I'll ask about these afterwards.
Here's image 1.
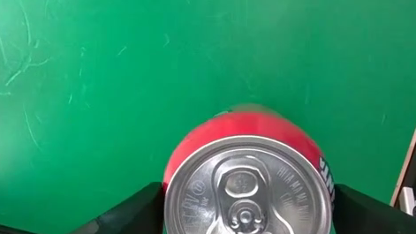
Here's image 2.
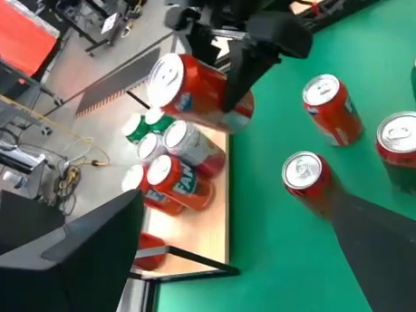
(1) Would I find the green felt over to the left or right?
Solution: right
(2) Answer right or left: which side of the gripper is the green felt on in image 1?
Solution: left
